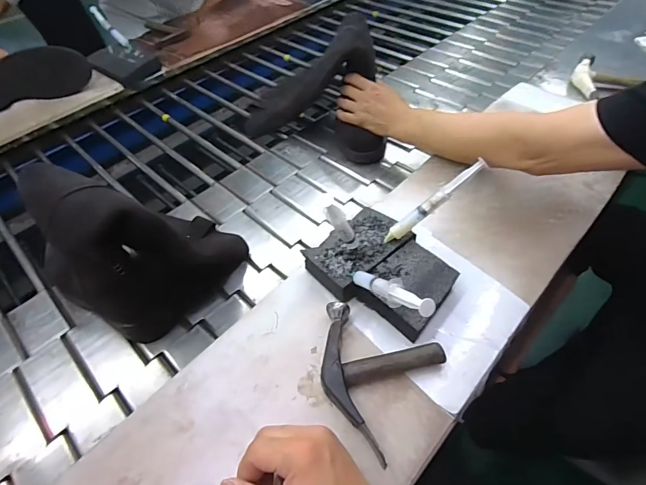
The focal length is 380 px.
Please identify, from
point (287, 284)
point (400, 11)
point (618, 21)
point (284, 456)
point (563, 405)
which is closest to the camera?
point (284, 456)

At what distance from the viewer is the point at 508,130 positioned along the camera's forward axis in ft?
1.678

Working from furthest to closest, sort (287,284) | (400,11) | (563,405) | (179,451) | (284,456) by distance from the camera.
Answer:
(400,11) → (563,405) → (287,284) → (179,451) → (284,456)

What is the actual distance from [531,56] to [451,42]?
20.9 cm

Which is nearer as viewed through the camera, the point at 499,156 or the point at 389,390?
the point at 389,390

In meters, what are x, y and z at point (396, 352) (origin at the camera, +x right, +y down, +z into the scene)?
(0.079, 0.119, 0.418)

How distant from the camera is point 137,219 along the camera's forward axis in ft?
1.372

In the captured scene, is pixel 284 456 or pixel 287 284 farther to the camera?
pixel 287 284

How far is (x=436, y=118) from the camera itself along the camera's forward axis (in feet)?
1.990

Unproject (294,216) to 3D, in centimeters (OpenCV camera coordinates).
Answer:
(-4.9, -4.4, 66.0)

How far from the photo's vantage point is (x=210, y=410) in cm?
39.9

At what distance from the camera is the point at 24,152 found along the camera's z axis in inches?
32.49

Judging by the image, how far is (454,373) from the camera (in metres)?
0.419

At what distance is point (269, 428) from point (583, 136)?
458mm

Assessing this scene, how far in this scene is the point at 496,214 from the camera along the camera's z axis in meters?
0.550

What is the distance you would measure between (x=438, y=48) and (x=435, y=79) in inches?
7.05

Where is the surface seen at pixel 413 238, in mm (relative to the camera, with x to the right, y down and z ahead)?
(120, -5, 509)

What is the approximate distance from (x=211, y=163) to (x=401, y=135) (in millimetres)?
658

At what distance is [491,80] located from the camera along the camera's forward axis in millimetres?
909

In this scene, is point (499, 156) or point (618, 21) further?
point (618, 21)

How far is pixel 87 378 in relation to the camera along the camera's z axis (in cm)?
48.6

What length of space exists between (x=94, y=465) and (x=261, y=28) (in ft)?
3.740

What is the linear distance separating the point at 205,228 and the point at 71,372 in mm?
261
